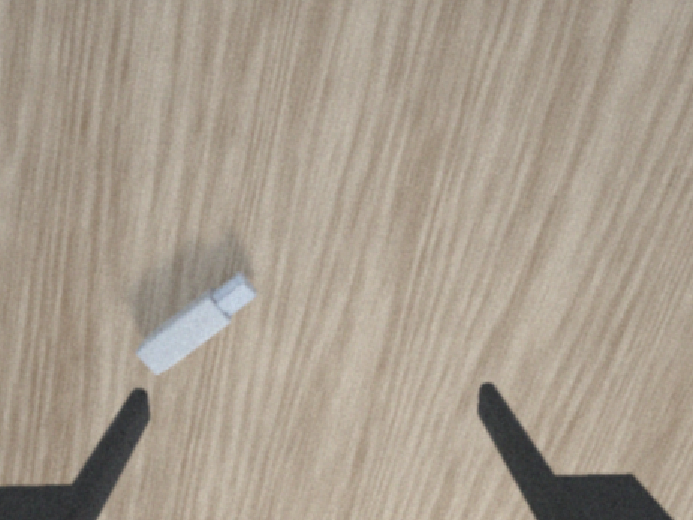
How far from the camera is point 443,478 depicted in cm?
27.1

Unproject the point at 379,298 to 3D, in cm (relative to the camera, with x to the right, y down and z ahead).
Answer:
(1.4, 1.8, 24.1)

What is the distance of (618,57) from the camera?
223 mm

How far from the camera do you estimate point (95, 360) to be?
0.23 metres

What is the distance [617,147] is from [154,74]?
0.639 ft

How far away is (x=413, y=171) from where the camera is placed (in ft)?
0.74

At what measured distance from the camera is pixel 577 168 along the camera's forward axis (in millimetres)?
234

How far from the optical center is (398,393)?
0.26m

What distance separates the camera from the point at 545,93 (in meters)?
0.22

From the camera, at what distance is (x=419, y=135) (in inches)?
8.77

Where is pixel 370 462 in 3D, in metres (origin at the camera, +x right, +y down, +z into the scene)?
(0.011, 0.099, 0.264)

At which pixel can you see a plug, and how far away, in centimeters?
(195, 324), 22.0 centimeters
